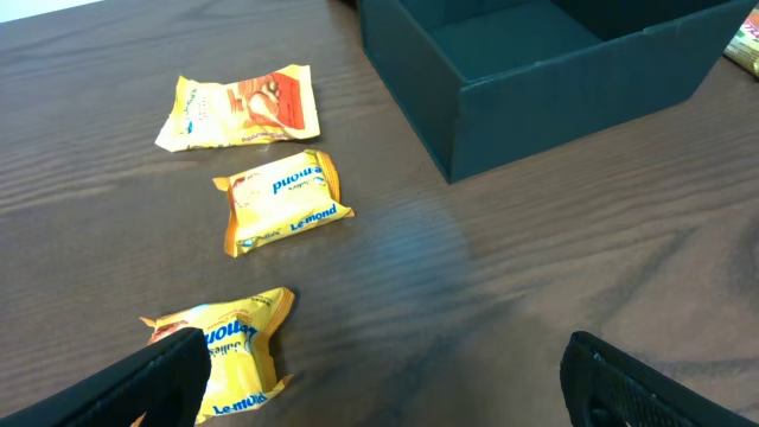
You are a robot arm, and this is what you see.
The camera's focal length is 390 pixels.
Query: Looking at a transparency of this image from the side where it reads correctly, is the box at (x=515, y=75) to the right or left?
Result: right
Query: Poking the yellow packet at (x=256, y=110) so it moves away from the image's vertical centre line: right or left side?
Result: right
